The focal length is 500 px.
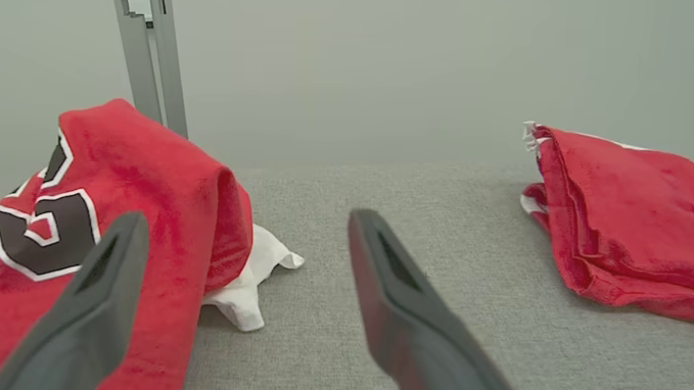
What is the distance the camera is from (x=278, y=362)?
10.90 inches

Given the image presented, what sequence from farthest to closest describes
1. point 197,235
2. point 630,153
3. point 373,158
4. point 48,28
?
point 373,158
point 48,28
point 630,153
point 197,235

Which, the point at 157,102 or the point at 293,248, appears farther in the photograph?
the point at 157,102

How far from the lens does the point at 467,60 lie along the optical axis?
772mm

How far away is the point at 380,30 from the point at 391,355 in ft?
2.28

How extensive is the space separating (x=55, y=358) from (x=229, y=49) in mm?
705

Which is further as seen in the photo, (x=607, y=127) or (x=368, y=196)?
(x=607, y=127)

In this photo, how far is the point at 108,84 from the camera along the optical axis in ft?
2.34

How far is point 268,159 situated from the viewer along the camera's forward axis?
0.81 m

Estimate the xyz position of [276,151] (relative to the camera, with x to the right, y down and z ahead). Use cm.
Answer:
(-11.2, -6.9, 80.5)

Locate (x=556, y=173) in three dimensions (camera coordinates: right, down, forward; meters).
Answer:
(0.142, -0.016, 0.392)

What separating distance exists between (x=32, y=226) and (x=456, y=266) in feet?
0.88

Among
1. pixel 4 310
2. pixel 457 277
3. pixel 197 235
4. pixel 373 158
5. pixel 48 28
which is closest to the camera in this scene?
pixel 4 310

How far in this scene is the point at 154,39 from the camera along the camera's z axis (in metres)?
0.70

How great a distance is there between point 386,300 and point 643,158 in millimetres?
414

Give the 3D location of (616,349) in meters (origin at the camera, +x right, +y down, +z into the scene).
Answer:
(0.144, 0.085, 0.315)

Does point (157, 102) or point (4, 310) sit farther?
point (157, 102)

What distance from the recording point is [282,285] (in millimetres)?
329

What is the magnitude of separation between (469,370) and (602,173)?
1.126 ft

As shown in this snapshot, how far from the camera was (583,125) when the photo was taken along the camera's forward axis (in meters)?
0.85

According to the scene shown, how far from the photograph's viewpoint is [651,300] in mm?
338

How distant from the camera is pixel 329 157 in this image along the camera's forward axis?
82.0 cm

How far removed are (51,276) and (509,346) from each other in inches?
9.67
